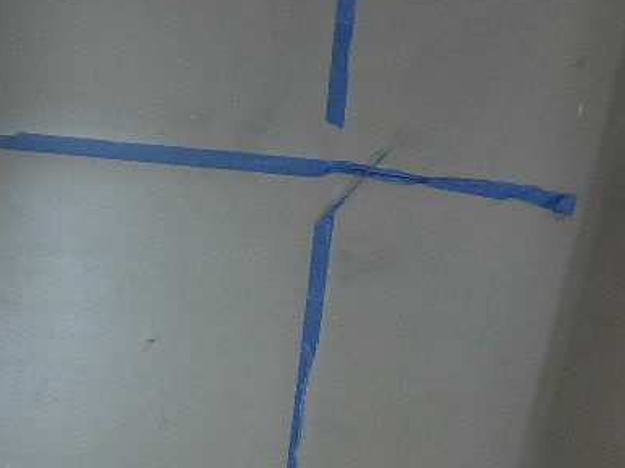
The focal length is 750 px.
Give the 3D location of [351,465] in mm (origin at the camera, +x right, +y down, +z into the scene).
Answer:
(24, 140, 444)

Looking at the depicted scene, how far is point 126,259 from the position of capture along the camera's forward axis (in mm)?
420

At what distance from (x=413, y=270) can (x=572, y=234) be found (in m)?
0.089

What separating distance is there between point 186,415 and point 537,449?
210 mm

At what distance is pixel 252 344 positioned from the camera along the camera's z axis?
43.0cm

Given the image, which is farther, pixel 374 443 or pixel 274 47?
pixel 374 443

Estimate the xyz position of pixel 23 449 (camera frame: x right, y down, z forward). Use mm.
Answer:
(-177, 132, 441)

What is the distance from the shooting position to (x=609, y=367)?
0.434 metres

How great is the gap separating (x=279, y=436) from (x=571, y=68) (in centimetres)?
26.0

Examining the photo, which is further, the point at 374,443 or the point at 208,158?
the point at 374,443

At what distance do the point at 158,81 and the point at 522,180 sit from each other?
20.3cm

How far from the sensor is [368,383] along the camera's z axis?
43.5cm

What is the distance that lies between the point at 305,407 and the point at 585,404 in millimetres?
163

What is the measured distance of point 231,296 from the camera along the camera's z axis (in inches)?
16.71

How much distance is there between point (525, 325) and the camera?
1.408 feet

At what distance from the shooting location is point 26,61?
1.314 ft

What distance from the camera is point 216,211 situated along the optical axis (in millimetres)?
416

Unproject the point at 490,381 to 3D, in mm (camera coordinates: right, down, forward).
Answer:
(103, 86, 435)

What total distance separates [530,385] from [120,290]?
0.243 metres

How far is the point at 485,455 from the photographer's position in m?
0.444
